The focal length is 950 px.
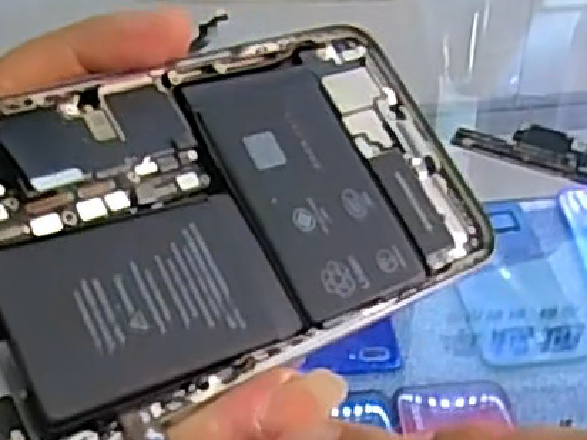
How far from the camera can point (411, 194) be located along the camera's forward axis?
0.225m

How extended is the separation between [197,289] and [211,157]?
0.033m

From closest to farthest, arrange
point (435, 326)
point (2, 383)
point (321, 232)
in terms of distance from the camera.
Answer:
1. point (2, 383)
2. point (321, 232)
3. point (435, 326)

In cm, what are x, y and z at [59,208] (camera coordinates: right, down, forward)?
(-4.5, -0.2, 17.7)

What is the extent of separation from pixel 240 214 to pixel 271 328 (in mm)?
25

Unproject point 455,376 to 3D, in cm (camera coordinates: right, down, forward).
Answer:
(10.9, 10.6, 65.2)

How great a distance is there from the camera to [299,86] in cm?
22.3

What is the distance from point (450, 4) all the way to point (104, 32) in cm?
38.4

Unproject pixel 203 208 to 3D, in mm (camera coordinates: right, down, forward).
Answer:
(-18, -2, 192)

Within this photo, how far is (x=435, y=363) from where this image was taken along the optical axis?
658 mm

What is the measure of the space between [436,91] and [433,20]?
4.2 cm

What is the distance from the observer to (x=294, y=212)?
0.667 ft

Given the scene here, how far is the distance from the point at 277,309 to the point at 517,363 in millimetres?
499

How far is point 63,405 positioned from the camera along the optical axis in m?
0.156

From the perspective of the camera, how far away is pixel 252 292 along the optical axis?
188 mm

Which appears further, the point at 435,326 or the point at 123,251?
the point at 435,326

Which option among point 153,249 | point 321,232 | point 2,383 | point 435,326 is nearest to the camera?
point 2,383

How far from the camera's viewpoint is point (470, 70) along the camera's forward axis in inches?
22.51

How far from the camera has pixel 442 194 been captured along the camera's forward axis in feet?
0.756

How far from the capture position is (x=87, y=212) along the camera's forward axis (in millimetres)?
180

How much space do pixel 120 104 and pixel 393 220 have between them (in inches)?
2.63

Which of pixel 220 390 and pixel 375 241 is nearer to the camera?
pixel 220 390

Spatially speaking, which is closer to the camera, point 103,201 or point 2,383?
point 2,383
